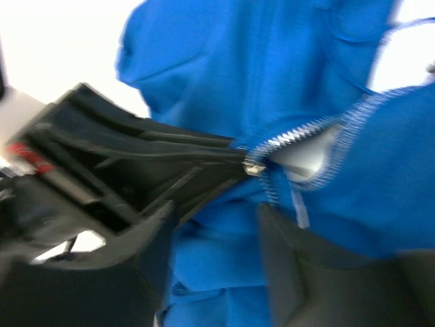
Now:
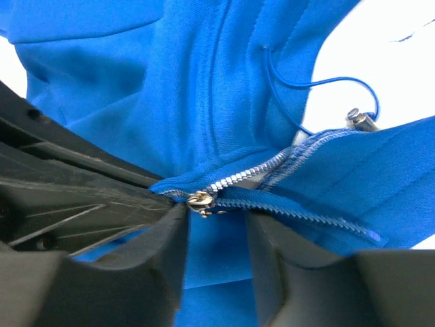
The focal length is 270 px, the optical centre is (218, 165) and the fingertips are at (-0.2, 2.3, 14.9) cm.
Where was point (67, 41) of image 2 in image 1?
[168, 70]
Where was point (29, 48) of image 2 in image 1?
[144, 83]
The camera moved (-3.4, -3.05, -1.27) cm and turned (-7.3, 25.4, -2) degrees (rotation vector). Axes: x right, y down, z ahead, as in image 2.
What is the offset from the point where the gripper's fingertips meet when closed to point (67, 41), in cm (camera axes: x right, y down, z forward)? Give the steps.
In image 1: (168, 70)
Lens distortion: small
Without the rotation = (168, 70) rotated by (7.3, -25.4, 2) degrees = (19, -2)
Shift in x = 19 - 67 = -48 px
Pixels from centre = 19 - 218 = -199 px
Depth = (focal length * move right - pixels from centre * move ahead) / shift = (270 * (-3.4) - (-199) * (-1.27)) / (-48) = (-918 - 252.73) / (-48) = -1170.73 / (-48) = 24.4 cm
Right of the camera = (x - centre x) * depth / focal length = (67 - 218) * 24.4 / 270 = -13.6 cm
Down from the camera = (y - centre y) * depth / focal length = (41 - 165) * 24.4 / 270 = -11.2 cm
From the fingertips = (right, down, depth) - fingertips = (-13.6, -11.2, 24.4) - (-0.2, 2.3, 14.9) = (-13.4, -13.5, 9.5) cm
Would closing now pinch that exact spot? no
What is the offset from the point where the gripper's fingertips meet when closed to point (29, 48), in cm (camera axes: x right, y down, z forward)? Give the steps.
In image 1: (144, 83)
Lens distortion: small
Without the rotation = (144, 83) rotated by (7.3, -25.4, 2) degrees = (-20, 7)
Shift in x = -20 - 29 = -49 px
Pixels from centre = -20 - 218 = -238 px
Depth = (focal length * move right - pixels from centre * move ahead) / shift = (270 * (-3.4) - (-238) * (-1.27)) / (-49) = (-918 - 302.26) / (-49) = -1220.26 / (-49) = 24.9 cm
Right of the camera = (x - centre x) * depth / focal length = (29 - 218) * 24.9 / 270 = -17.4 cm
Down from the camera = (y - centre y) * depth / focal length = (48 - 165) * 24.9 / 270 = -10.8 cm
From the fingertips = (right, down, depth) - fingertips = (-17.4, -10.8, 24.9) - (-0.2, 2.3, 14.9) = (-17.2, -13.1, 10.0) cm
Would closing now pinch that exact spot? no
